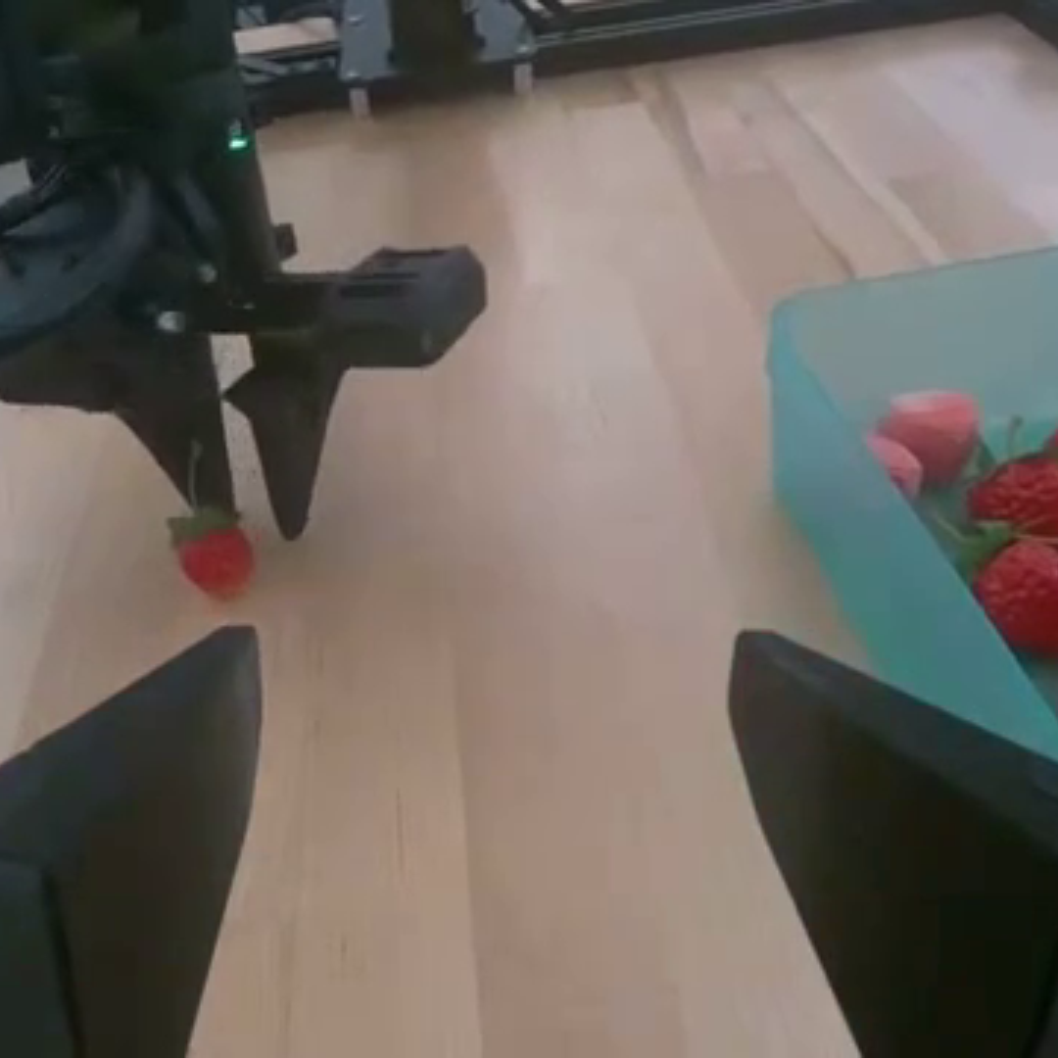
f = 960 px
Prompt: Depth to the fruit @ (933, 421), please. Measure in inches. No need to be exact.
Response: 12

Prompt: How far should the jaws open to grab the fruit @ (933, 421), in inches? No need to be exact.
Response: 1

